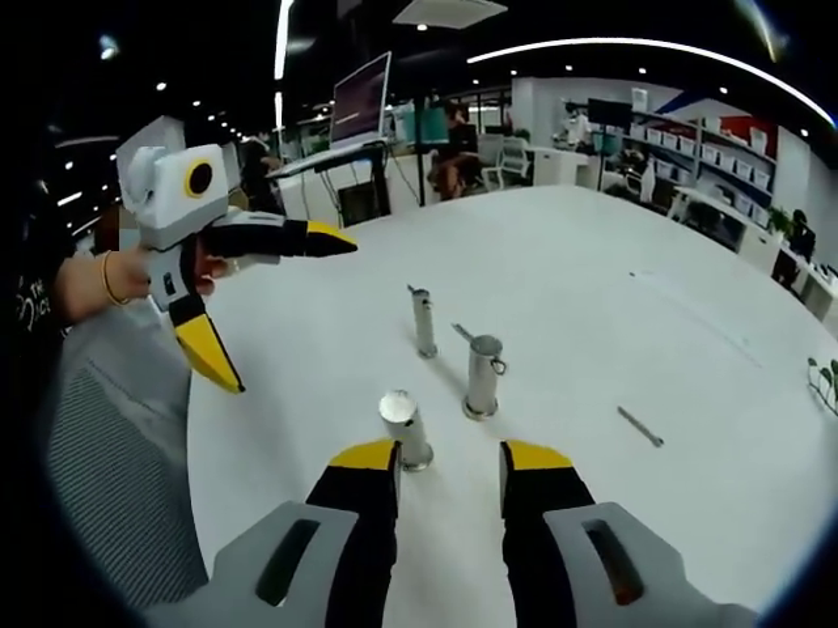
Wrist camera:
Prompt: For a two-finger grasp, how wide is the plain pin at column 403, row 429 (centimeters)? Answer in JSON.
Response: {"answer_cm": 1.8}

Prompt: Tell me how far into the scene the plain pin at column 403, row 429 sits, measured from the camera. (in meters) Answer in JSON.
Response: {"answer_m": 0.130}

